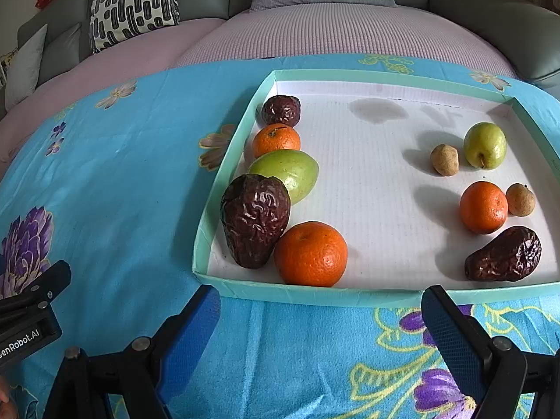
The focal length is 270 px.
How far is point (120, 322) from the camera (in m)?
0.13
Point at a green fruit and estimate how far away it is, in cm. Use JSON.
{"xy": [294, 167], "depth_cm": 16.4}
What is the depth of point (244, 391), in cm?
11.6
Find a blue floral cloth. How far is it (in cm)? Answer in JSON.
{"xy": [294, 392], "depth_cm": 11.7}
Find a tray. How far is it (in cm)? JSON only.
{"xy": [370, 127], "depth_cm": 23.4}
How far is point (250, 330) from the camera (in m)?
0.14
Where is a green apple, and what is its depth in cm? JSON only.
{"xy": [484, 141], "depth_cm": 17.7}
